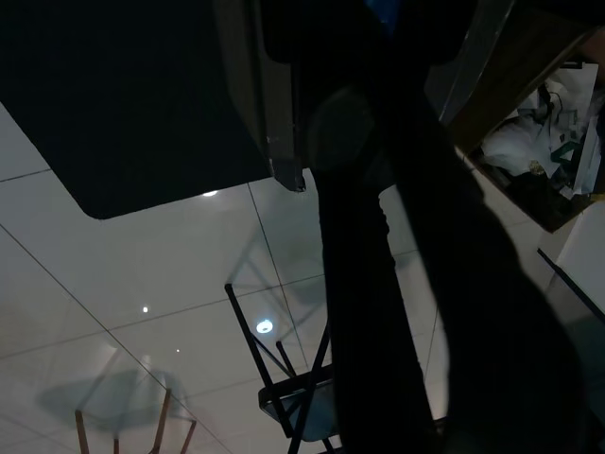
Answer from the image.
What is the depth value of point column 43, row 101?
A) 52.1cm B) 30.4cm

A)

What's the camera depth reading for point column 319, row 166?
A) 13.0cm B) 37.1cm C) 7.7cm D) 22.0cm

C)

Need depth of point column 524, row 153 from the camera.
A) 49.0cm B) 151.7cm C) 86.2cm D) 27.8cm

C)

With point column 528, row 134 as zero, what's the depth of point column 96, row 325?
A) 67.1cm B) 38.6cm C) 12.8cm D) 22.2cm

B)

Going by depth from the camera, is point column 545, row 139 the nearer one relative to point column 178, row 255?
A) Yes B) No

A)

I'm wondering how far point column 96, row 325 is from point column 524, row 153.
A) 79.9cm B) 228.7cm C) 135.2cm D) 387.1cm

C)

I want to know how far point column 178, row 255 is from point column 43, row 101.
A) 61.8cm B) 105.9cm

A)

